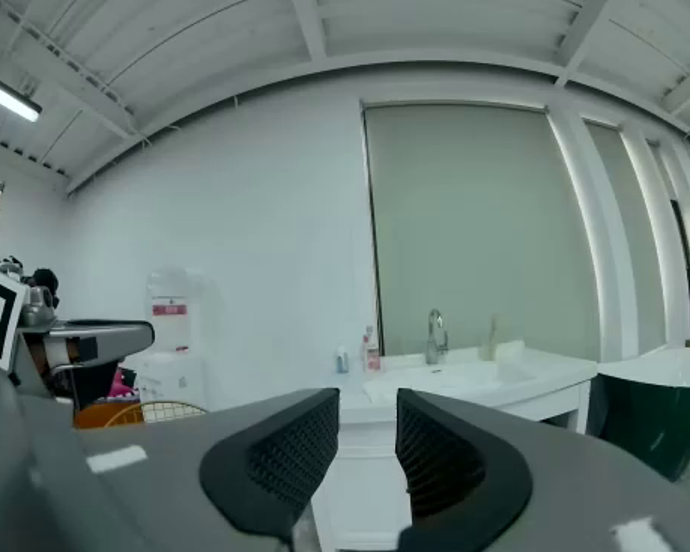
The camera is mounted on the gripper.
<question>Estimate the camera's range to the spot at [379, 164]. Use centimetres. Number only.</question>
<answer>134.6</answer>
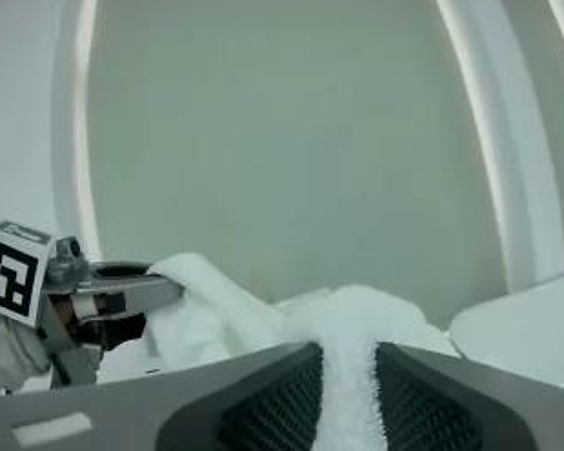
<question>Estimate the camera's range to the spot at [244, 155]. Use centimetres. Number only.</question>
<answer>93.4</answer>
